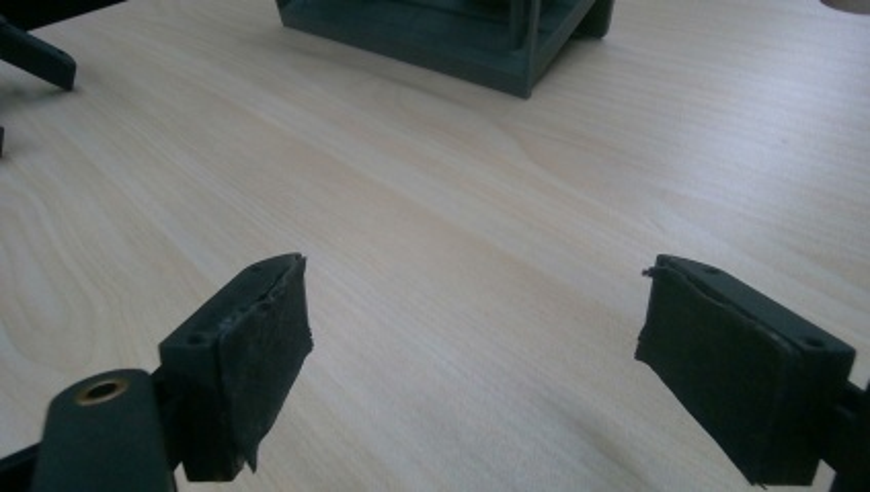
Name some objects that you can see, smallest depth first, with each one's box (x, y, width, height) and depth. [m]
- black plastic part: [31, 369, 143, 123], 0.063 m
- black plastic part: [156, 254, 156, 228], 0.079 m
- black plastic part: [636, 256, 220, 230], 0.081 m
- black plastic part: [277, 0, 337, 96], 0.245 m

